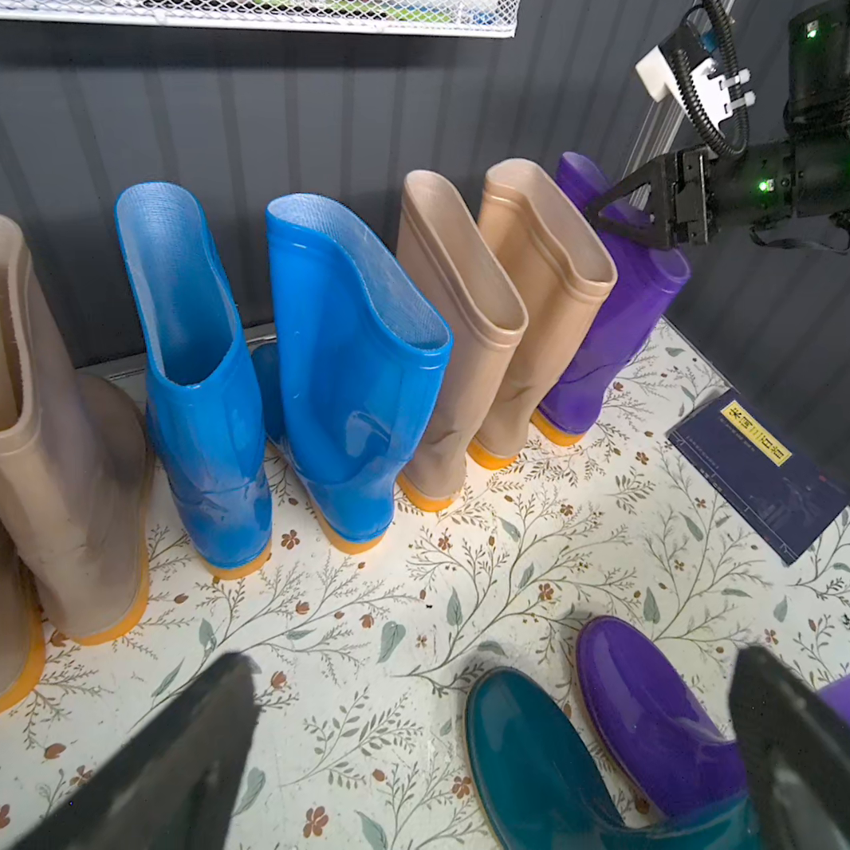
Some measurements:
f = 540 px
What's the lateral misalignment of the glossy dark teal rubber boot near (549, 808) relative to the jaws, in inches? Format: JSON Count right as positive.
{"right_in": 1.6}
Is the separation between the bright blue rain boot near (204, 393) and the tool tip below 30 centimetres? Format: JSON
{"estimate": true}
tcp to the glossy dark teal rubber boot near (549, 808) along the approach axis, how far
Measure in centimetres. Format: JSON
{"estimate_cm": 13.0}
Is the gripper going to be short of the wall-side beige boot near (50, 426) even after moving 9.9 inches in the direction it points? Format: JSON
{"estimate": false}
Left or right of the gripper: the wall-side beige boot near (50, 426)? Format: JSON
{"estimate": "left"}
